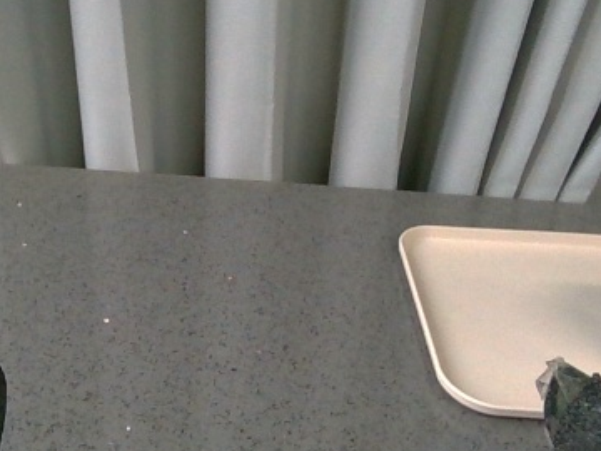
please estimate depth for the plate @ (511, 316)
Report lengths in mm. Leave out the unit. 529
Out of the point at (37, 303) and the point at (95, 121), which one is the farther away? point at (95, 121)
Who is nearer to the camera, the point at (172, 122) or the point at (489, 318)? point at (489, 318)
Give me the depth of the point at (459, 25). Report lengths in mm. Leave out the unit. 631
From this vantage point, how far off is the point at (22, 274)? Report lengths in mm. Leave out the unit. 514
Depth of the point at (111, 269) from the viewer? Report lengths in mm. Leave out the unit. 530
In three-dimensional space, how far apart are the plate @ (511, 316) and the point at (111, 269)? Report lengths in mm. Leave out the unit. 315
